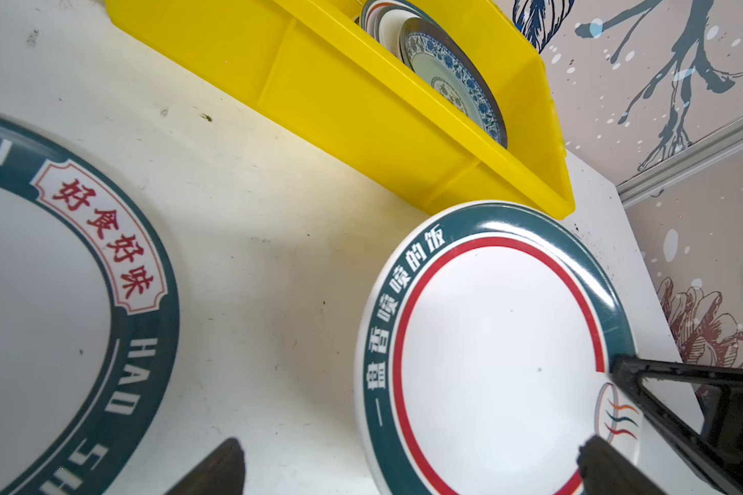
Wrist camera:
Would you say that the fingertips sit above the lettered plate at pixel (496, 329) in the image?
no
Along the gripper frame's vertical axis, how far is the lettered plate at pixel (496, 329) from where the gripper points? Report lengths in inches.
down 1.5 in
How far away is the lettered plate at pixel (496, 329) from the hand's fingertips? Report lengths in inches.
4.7 in
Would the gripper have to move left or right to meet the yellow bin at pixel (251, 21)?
left
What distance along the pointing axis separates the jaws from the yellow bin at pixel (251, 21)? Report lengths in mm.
174 mm
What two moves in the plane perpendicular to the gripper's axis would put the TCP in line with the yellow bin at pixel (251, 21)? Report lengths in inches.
left 3.5 in, up 4.4 in
